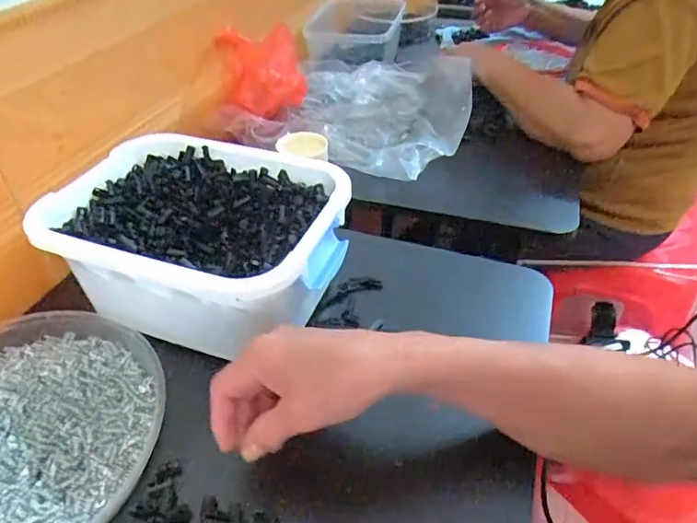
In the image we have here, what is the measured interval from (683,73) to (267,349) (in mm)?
725

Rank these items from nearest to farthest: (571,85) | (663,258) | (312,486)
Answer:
(312,486) < (571,85) < (663,258)

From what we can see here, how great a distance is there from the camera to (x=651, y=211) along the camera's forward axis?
884 mm

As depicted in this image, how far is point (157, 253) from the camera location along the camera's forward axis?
507 millimetres

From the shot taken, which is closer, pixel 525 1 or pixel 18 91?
pixel 18 91

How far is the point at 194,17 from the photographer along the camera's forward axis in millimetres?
637

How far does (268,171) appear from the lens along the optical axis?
522 mm

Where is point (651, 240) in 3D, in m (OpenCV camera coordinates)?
(0.538, -0.037, 0.921)

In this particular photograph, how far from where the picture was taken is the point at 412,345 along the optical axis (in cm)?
34.4

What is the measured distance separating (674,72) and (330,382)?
0.694m

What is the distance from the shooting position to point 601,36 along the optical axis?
0.711 metres

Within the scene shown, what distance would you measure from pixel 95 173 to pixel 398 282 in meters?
0.326

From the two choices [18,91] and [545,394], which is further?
[18,91]

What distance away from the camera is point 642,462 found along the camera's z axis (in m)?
0.378

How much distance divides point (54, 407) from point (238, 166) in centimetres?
27.3

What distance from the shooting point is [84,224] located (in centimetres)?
48.0

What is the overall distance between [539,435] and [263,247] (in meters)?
0.276

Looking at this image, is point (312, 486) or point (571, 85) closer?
point (312, 486)

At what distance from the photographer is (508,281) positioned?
0.559 meters

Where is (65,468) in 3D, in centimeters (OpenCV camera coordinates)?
(-21.3, 15.5, 39.0)

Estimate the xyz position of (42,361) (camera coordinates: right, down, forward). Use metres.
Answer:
(-0.261, 0.085, 0.443)

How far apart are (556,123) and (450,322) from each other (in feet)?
1.485

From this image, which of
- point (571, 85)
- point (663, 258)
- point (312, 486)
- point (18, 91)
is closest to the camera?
point (312, 486)
